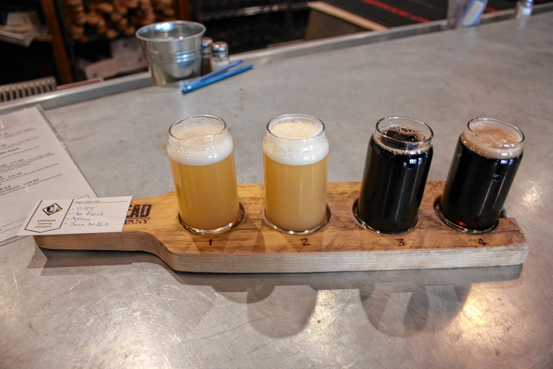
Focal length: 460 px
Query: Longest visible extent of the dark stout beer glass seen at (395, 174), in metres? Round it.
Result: It's about 0.09 metres long.
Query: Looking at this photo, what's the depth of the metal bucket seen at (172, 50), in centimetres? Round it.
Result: I'd say 64 centimetres.
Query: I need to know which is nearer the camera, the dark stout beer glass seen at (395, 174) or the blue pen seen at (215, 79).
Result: The dark stout beer glass sits closer.
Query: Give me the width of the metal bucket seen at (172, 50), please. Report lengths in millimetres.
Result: Best guess: 99 millimetres.
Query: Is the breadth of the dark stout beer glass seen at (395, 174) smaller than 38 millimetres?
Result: nope
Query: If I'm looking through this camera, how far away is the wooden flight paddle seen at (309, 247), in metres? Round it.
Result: It's 0.38 metres away.
